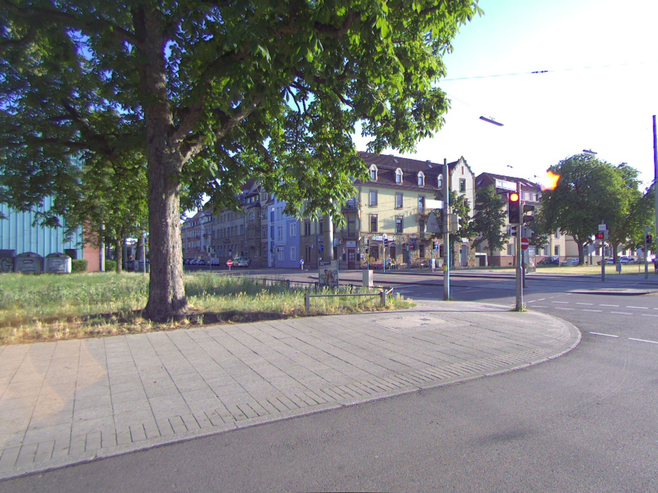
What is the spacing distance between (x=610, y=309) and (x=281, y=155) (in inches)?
396

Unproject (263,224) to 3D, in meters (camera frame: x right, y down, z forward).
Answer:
(-12.61, -4.12, 79.18)

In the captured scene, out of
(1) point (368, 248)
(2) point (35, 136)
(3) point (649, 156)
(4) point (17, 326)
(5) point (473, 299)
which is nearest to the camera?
(4) point (17, 326)

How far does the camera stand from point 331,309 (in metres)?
9.11

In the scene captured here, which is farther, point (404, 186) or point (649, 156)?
point (404, 186)

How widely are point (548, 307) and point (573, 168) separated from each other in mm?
54796

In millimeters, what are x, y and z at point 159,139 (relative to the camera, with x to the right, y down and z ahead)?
(-3170, -1926, 7783)

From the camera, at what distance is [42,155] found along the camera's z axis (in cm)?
1108

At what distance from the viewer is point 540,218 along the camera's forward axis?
6081 centimetres

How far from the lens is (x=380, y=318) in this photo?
324 inches

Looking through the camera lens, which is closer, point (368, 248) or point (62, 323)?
point (62, 323)

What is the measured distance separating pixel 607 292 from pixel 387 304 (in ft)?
31.7

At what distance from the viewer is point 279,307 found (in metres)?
8.92

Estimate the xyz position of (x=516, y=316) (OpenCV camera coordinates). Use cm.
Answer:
(426, 153, 897)

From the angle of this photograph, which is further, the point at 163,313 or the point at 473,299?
the point at 473,299

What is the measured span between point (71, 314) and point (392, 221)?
52926 millimetres

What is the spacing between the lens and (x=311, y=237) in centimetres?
6264

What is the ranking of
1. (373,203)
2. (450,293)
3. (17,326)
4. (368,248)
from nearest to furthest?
(17,326) → (450,293) → (373,203) → (368,248)

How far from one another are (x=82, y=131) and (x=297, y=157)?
5.33 m

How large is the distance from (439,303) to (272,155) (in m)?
7.04

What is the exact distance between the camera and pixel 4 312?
8.29 meters

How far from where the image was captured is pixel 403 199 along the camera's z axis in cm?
5946

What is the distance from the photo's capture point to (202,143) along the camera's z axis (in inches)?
345
